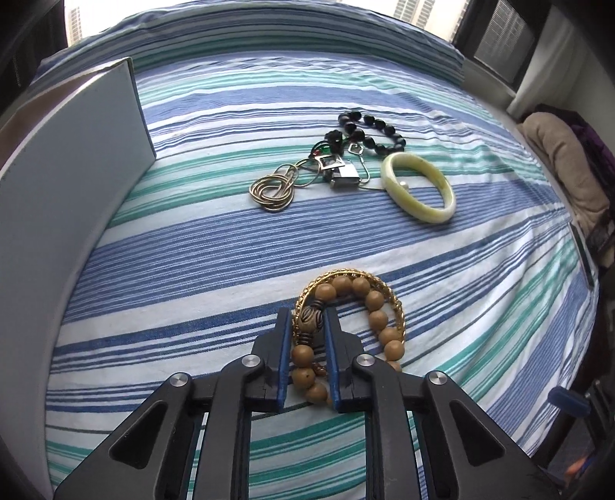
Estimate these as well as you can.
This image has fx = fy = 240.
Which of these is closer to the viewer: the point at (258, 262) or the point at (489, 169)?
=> The point at (258, 262)
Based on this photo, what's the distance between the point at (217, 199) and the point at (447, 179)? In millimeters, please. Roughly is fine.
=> 226 millimeters
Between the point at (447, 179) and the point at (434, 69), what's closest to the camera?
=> The point at (447, 179)
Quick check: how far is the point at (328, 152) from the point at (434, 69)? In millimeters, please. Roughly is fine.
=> 627 millimeters
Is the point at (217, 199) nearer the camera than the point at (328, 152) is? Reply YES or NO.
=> YES
